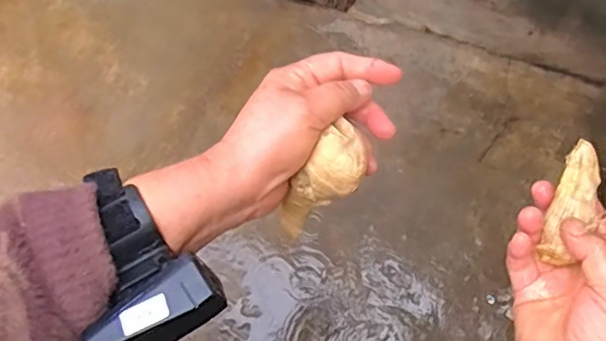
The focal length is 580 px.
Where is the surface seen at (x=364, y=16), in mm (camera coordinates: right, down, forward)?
(100, -248, 914)

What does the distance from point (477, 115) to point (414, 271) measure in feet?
0.817

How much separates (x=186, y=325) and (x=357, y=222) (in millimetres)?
492

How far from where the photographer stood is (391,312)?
75.3 cm

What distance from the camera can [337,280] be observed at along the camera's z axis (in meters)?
0.775

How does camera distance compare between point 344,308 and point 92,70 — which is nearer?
point 344,308

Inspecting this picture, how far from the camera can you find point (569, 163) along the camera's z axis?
0.385m

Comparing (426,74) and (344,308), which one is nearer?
(344,308)

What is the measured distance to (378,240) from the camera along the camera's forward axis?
30.89 inches

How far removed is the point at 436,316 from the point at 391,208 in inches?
5.92

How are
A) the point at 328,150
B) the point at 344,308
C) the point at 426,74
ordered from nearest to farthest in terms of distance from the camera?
1. the point at 328,150
2. the point at 344,308
3. the point at 426,74

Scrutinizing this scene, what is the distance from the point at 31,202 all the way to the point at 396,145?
571 mm

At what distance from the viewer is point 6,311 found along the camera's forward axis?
0.982ft

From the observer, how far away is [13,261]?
0.301m

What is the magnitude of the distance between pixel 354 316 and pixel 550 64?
1.530 ft

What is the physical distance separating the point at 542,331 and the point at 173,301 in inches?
8.96

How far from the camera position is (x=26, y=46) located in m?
0.869

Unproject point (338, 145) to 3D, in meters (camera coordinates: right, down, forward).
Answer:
(0.022, -0.016, 0.348)

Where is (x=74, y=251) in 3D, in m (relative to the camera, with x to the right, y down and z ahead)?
(-0.116, 0.040, 0.311)

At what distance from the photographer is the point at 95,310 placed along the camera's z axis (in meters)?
0.318

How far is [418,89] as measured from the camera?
85.1 centimetres

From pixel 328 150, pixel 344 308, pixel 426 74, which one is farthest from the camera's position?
pixel 426 74
